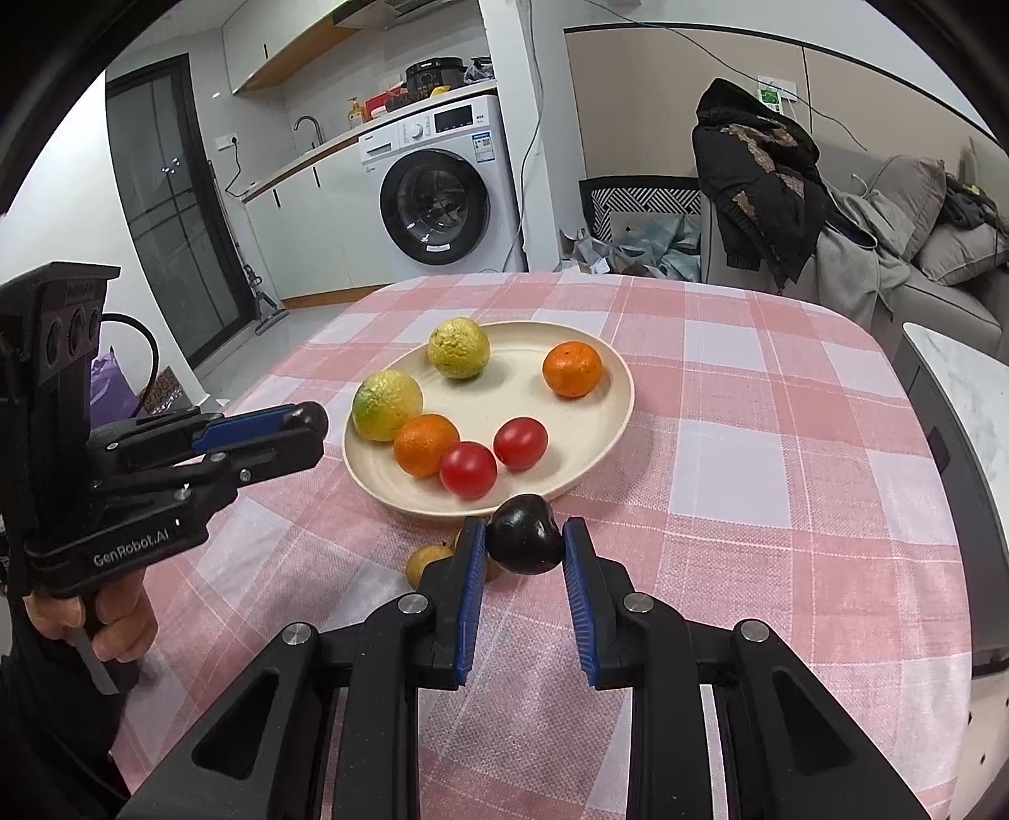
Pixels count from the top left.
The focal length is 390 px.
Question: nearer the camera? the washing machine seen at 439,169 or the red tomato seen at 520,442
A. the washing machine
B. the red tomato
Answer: B

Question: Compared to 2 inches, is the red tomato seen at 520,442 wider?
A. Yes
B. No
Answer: B

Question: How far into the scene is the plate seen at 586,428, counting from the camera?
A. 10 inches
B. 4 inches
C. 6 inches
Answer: A

